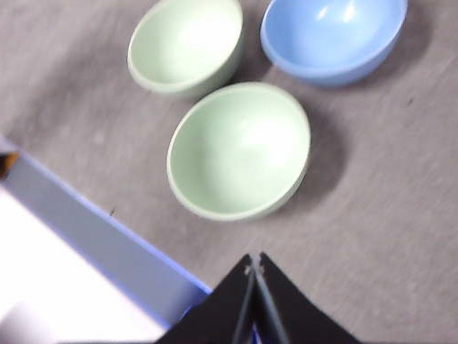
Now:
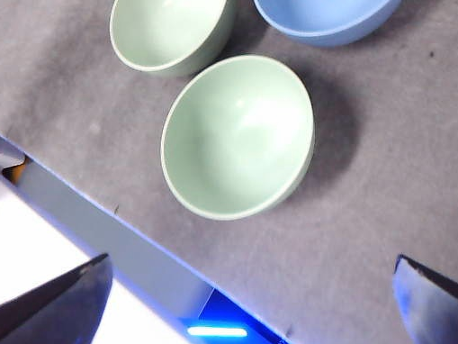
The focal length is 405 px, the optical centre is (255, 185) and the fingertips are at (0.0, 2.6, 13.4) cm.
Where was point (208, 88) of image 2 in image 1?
[215, 109]
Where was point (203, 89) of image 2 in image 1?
[210, 110]
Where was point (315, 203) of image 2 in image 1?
[304, 216]
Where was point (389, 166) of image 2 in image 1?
[371, 189]
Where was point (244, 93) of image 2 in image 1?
[247, 116]
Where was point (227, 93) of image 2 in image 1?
[232, 115]
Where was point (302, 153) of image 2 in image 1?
[296, 170]
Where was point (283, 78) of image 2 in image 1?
[284, 106]
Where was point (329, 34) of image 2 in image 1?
[328, 73]
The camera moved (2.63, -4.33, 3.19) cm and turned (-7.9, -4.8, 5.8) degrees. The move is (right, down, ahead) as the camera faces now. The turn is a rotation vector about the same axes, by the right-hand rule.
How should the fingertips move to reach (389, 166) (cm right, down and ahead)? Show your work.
Same point in image 1: (371, 189)
Lens distortion: small
With the camera's turn undone = (371, 189) rotated by (7.9, 4.8, -5.8) degrees = (407, 118)
Parallax in y = 118 − 166 = -48 px
Pixels from centre = 118 − 185 = -67 px
Depth = (focal length × move down − pixels from centre × move ahead) ÷ parallax = (405 × (-4.33) − (-67) × 3.19) ÷ (-48) = (-1753.65 − (-213.73)) ÷ (-48) = -1539.92 ÷ (-48) = 32.1 cm
Right of the camera = (x − centre x) × depth ÷ focal length = (389 − 255) × 32.1 ÷ 405 = 10.6 cm
Down from the camera = (y − centre y) × depth ÷ focal length = (166 − 185) × 32.1 ÷ 405 = -1.5 cm
Offset = (right, down, depth) − fingertips = (10.6, -1.5, 32.1) − (0.0, 2.6, 13.4) = (10.6, -4.1, 18.7) cm
Between the fingers? no
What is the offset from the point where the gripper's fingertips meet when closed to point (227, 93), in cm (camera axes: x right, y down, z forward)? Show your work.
Same point in image 1: (232, 115)
Lens distortion: small
With the camera's turn undone = (232, 115) rotated by (7.9, 4.8, -5.8) degrees = (256, 57)
Parallax in y = 57 − 93 = -36 px
Pixels from centre = 57 − 185 = -128 px
Depth = (focal length × move down − pixels from centre × move ahead) ÷ parallax = (405 × (-4.33) − (-128) × 3.19) ÷ (-36) = (-1753.65 − (-408.32)) ÷ (-36) = -1345.33 ÷ (-36) = 37.4 cm
Right of the camera = (x − centre x) × depth ÷ focal length = (227 − 255) × 37.4 ÷ 405 = -2.6 cm
Down from the camera = (y − centre y) × depth ÷ focal length = (93 − 185) × 37.4 ÷ 405 = -8.5 cm
Offset = (right, down, depth) − fingertips = (-2.6, -8.5, 37.4) − (0.0, 2.6, 13.4) = (-2.6, -11.1, 24.0) cm
Between the fingers? no
